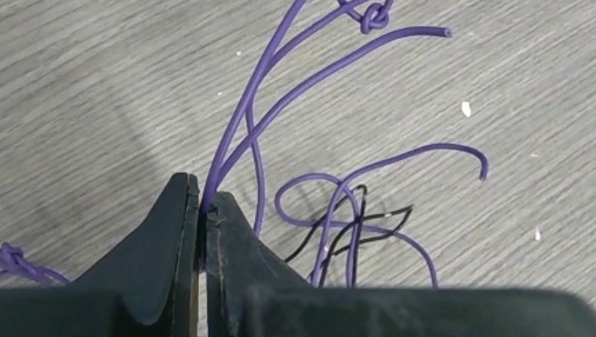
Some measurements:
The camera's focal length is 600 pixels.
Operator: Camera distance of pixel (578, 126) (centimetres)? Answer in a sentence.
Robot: The camera is 26.9cm from pixel (578, 126).
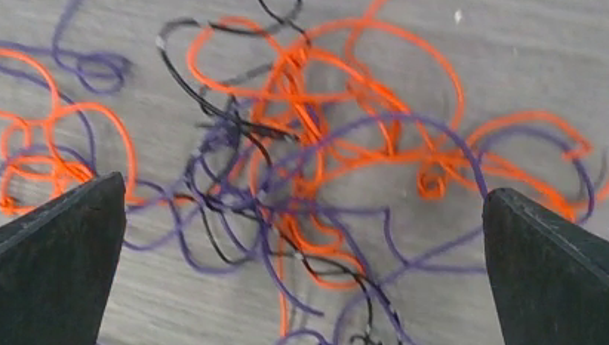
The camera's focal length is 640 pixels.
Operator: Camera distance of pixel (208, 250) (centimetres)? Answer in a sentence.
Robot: The camera is 26.3cm from pixel (208, 250).
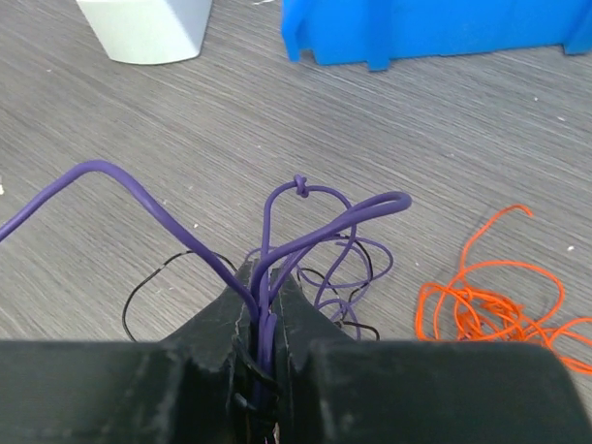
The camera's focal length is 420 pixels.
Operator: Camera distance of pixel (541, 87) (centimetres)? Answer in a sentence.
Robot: The camera is 30.3cm from pixel (541, 87).
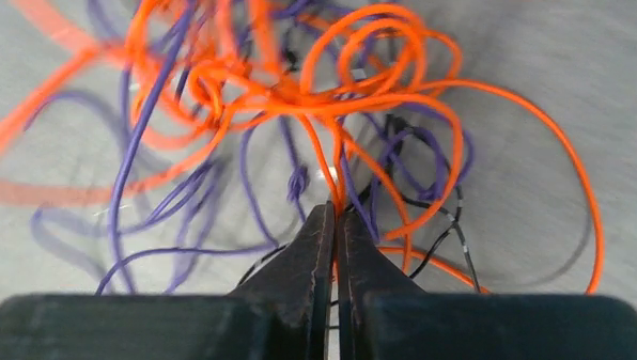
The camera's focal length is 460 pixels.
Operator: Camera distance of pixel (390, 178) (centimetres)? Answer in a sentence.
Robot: The camera is 14.4cm from pixel (390, 178).
